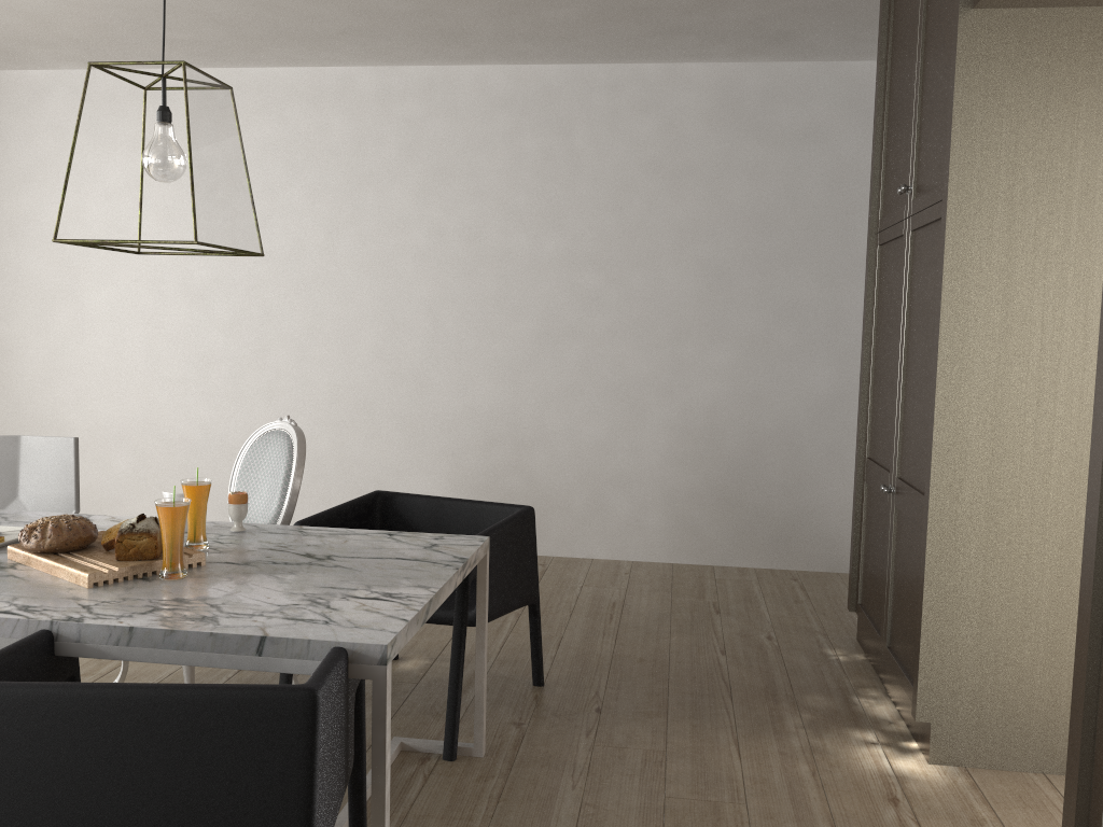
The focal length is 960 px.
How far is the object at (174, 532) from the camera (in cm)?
197.8
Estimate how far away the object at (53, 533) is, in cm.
210.1
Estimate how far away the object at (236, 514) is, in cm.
244.8
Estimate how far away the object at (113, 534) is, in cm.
210.6
